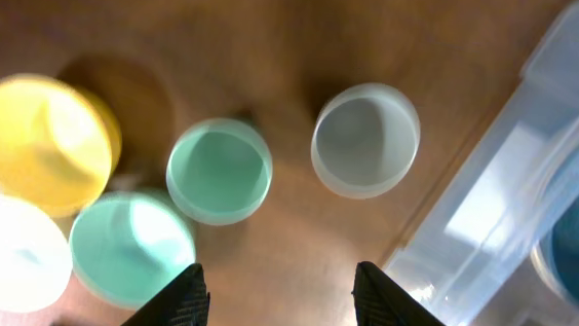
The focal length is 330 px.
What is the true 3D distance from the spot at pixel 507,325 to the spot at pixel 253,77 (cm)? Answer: About 40.4 cm apart.
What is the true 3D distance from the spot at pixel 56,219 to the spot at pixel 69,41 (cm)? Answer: About 18.5 cm apart.
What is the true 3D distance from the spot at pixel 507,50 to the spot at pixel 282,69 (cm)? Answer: About 20.4 cm apart.
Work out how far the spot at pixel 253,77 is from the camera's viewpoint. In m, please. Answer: The camera is 0.309 m from the spot at pixel 253,77.
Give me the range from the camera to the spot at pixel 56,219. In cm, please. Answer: 35.0 cm.
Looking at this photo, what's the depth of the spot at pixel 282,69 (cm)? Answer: The camera is 30.7 cm from the spot at pixel 282,69.
